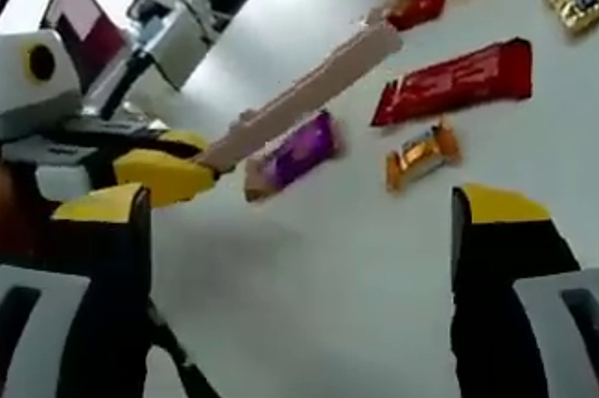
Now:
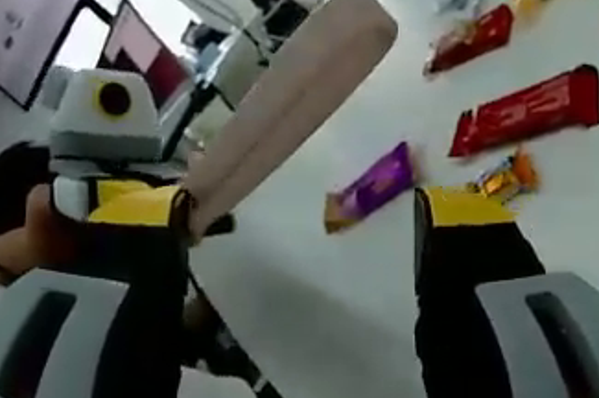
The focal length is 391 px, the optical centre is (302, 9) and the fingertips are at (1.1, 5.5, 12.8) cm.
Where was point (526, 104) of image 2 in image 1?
[452, 74]
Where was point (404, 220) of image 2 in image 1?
[327, 191]
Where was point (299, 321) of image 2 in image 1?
[219, 293]
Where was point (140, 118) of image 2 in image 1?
[63, 82]
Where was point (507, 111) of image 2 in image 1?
[432, 81]
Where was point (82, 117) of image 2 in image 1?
[12, 82]
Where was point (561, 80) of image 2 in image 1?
[490, 51]
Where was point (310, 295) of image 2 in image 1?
[231, 266]
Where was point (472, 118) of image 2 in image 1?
[397, 88]
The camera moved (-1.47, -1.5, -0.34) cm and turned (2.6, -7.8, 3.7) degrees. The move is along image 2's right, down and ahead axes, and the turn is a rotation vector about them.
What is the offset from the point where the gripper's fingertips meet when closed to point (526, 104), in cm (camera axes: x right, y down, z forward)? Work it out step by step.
Match in image 1: (452, 74)
Lens distortion: too large to triangulate
Depth by eye: about 18.3 cm
Right of the camera: about 12.2 cm
Down from the camera: about 5.1 cm
From the fingertips = (right, down, depth) - fingertips = (12.2, 5.1, 18.3) - (1.1, 5.5, 12.8) = (11.1, -0.4, 5.5) cm
If I closed now, would that point be between the fingertips? no
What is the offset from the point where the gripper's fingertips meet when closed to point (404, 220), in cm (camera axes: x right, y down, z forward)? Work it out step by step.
Match in image 1: (327, 191)
Lens distortion: too large to triangulate
Depth by eye: about 21.3 cm
Right of the camera: about 6.4 cm
Down from the camera: about 13.2 cm
From the fingertips = (right, down, depth) - fingertips = (6.4, 13.2, 21.3) - (1.1, 5.5, 12.8) = (5.3, 7.7, 8.5) cm
If I closed now, would that point be between the fingertips? no
